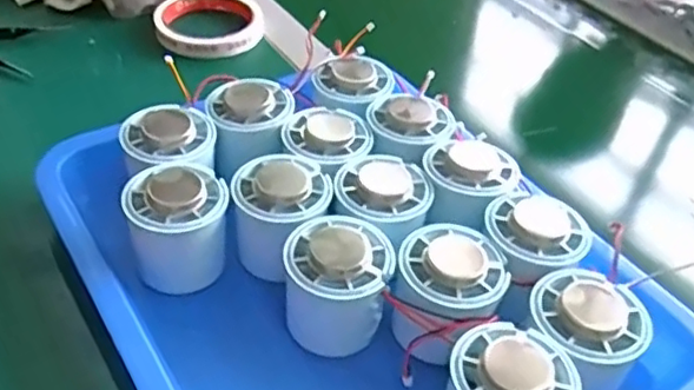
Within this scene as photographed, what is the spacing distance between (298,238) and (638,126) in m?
1.10

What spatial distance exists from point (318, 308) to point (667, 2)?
510mm

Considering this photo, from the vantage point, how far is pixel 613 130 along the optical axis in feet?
4.20

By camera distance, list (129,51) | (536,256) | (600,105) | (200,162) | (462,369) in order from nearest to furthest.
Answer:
(462,369) < (536,256) < (200,162) < (129,51) < (600,105)

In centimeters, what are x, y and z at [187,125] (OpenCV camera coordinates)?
(-9.4, -4.1, 40.5)

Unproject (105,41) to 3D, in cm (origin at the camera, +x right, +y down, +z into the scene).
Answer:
(-20.4, -12.9, 57.9)

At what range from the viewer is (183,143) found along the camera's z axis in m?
0.40

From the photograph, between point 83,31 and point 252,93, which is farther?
point 83,31

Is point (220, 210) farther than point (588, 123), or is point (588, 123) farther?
point (588, 123)

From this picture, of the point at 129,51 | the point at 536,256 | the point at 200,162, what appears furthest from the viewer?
the point at 129,51

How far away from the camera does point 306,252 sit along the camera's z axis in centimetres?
34.6

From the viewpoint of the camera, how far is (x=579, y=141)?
4.176ft

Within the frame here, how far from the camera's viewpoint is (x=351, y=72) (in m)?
0.46

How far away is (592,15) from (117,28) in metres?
0.50

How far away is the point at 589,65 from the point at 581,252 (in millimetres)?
918

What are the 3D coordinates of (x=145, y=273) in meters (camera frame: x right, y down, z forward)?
(-0.111, 0.044, 0.381)

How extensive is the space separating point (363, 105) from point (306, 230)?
12.1 cm

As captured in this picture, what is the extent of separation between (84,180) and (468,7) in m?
2.56

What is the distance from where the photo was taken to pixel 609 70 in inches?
46.62

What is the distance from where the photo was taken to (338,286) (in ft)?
1.10

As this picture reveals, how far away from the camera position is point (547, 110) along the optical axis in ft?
4.15

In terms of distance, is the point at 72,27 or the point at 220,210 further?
the point at 72,27

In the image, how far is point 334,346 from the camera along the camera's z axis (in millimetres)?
372
